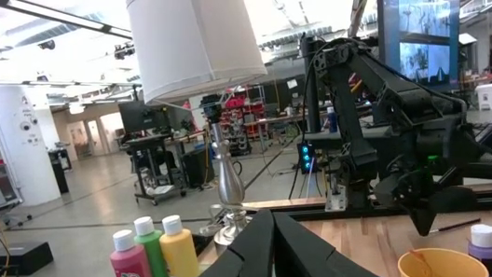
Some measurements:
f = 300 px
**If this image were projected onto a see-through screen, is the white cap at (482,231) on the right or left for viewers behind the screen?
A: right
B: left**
B

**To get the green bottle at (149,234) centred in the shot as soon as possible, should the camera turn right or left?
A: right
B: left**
B

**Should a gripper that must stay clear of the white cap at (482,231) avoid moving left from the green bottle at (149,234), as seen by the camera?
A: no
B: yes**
A

